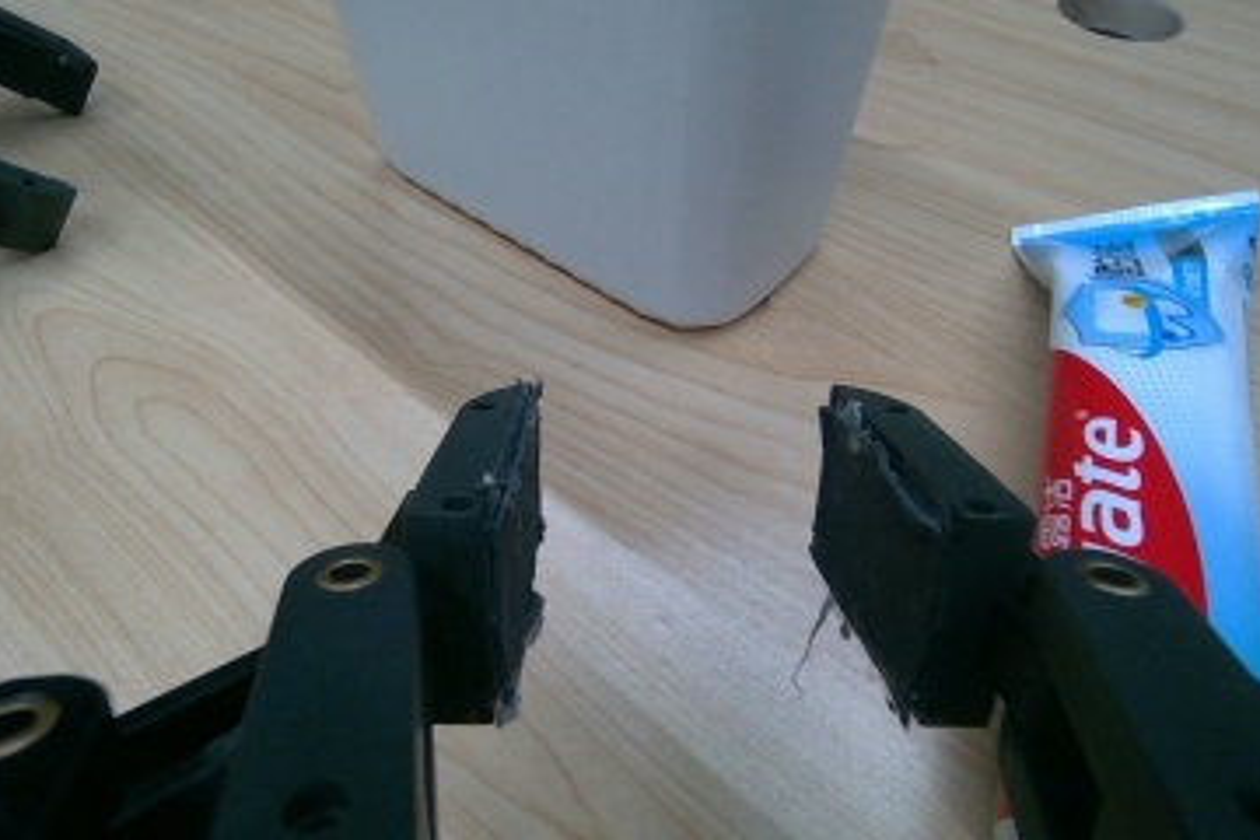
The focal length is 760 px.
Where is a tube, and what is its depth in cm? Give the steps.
Pixel: (1153, 421)
Edges: (1045, 444), (1255, 436)
Span in pixels = sqrt((1255 - 1045)**2 + (444 - 436)**2) = 210 px
Physical span ~ 4.0 cm
Depth = focal length * physical span / span in pixels = 760 * 4.0 / 210 = 14.5 cm
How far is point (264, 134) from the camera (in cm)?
26.4
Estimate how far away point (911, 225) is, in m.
0.23
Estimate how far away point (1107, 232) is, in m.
0.21
